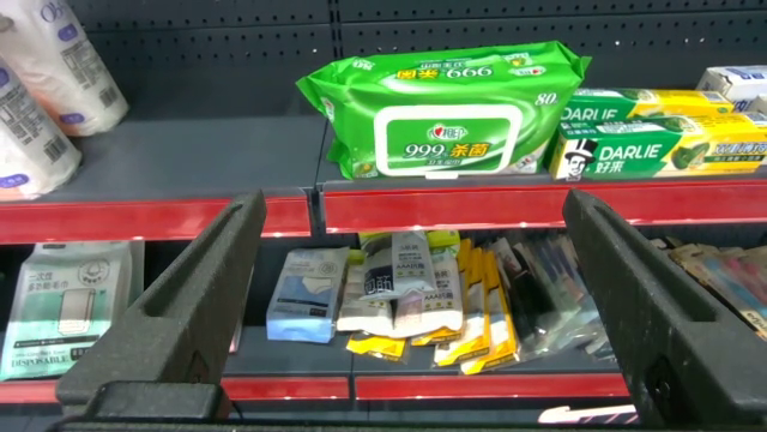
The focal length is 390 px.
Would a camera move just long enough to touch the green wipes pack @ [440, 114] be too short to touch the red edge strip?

yes

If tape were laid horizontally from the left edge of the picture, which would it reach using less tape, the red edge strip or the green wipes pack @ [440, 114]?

the green wipes pack

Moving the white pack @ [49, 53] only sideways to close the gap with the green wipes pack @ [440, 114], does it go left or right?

right

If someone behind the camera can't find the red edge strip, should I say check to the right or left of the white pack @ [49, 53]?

right

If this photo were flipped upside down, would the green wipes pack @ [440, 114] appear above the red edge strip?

no

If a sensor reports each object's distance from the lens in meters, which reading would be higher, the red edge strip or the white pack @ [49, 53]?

the red edge strip

